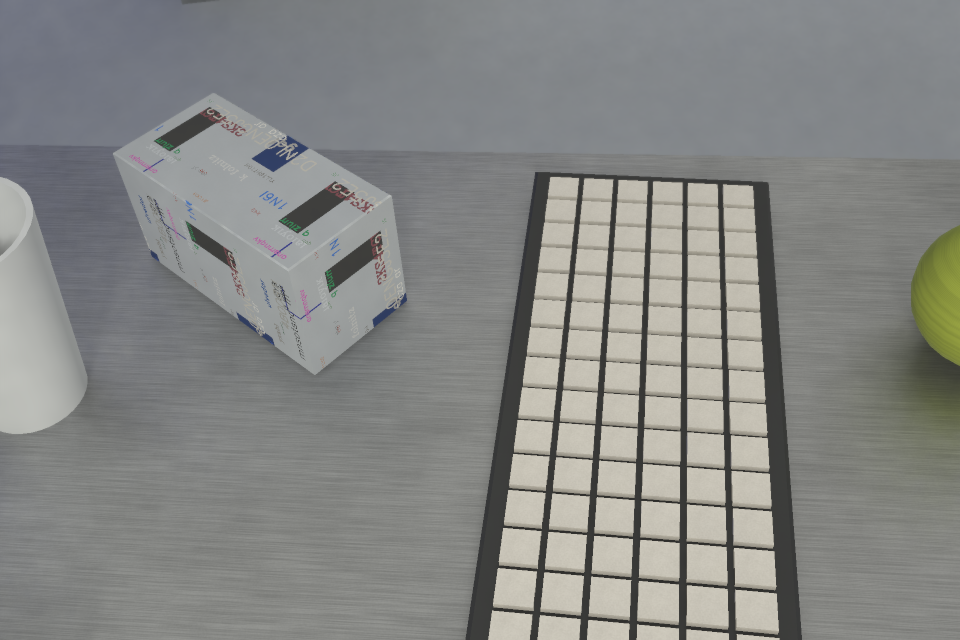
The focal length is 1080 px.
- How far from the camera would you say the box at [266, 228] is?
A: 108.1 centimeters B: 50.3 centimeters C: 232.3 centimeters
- B: 50.3 centimeters
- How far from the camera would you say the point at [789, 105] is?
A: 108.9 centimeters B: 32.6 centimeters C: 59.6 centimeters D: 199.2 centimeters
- D: 199.2 centimeters
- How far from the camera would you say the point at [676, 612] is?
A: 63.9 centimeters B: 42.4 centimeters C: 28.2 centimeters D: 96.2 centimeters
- B: 42.4 centimeters
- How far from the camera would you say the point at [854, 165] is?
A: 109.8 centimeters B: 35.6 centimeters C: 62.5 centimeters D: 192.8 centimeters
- C: 62.5 centimeters
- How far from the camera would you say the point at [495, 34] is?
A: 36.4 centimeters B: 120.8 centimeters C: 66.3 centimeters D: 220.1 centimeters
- D: 220.1 centimeters
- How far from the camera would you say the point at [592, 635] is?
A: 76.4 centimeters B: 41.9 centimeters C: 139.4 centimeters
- B: 41.9 centimeters
